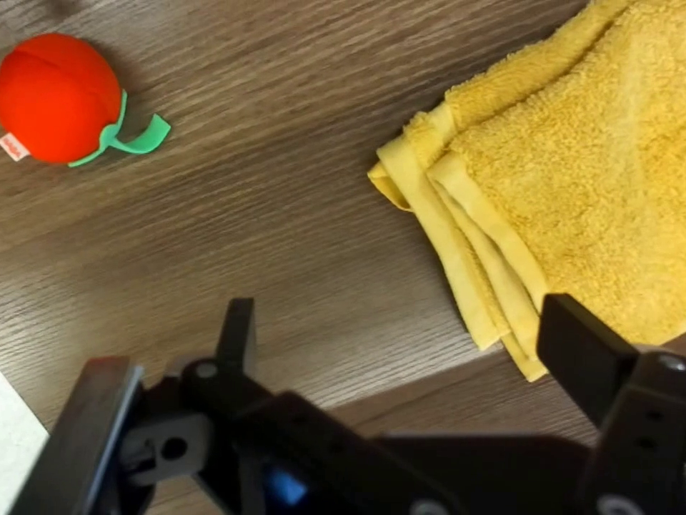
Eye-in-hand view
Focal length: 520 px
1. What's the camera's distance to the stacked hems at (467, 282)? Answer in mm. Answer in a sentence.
Measured from the camera, the stacked hems at (467, 282) is 299mm away.
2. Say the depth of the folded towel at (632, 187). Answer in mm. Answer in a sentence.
The range from the camera to the folded towel at (632, 187) is 284mm.
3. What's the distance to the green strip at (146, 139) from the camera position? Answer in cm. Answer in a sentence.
The green strip at (146, 139) is at a depth of 25.9cm.
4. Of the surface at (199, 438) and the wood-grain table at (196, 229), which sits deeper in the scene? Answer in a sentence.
As for the surface at (199, 438) and the wood-grain table at (196, 229), the farther away is the wood-grain table at (196, 229).
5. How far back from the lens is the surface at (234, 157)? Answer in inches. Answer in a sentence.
Seen from the camera, the surface at (234, 157) lies at a depth of 10.8in.
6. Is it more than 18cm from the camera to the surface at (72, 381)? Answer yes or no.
Yes.
